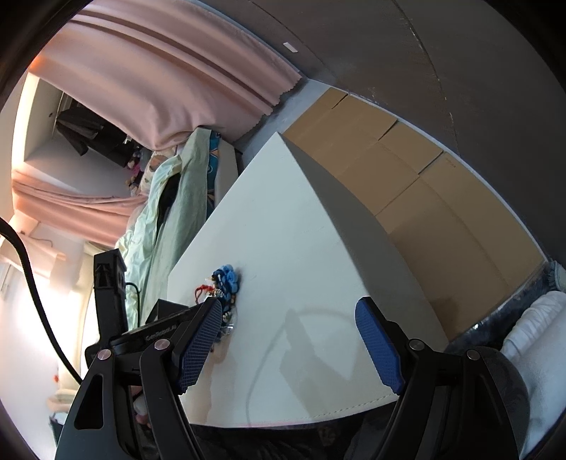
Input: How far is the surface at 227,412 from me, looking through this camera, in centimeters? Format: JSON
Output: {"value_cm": 18.6}
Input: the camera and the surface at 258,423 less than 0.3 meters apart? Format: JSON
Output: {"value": true}
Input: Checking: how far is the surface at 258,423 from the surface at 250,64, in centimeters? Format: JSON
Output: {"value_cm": 174.8}
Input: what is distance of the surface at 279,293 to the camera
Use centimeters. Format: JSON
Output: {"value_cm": 19.6}
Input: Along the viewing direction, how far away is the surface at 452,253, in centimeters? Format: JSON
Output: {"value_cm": 42.8}
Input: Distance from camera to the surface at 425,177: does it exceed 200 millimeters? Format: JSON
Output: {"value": true}
